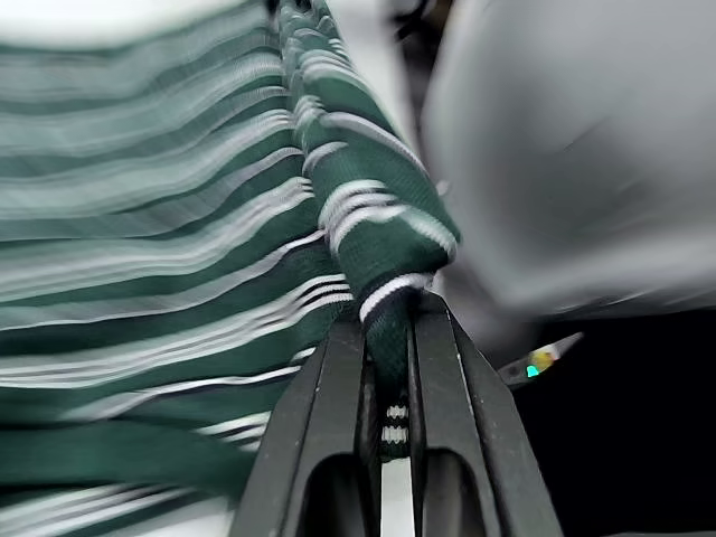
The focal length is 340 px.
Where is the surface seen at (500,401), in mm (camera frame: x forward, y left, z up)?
(61, -24, -21)

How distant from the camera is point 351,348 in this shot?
6.8cm

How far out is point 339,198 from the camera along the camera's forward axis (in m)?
0.088

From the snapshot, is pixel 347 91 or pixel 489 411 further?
pixel 347 91

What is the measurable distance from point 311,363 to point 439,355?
0.025 metres

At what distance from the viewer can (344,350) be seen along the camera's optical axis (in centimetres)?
6.8

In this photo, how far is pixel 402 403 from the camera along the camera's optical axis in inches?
2.81

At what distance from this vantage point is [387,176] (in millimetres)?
89

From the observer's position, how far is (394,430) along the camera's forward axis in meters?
0.072

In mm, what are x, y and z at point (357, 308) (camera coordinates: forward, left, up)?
(73, 2, -5)

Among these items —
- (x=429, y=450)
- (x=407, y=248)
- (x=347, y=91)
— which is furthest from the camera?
(x=347, y=91)

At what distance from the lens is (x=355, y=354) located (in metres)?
0.067

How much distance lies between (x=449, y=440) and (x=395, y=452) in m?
0.029

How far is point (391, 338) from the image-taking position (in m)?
0.071

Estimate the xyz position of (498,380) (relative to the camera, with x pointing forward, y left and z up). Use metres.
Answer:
(0.064, -0.025, -0.018)

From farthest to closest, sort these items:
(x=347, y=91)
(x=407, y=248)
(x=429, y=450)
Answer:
(x=347, y=91), (x=407, y=248), (x=429, y=450)

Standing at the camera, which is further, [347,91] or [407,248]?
[347,91]

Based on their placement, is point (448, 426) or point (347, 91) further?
point (347, 91)

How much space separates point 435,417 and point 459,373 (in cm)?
1.1

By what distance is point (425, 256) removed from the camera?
77 mm

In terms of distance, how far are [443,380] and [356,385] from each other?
1.6 cm

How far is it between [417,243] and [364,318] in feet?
0.070

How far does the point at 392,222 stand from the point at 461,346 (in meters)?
0.032
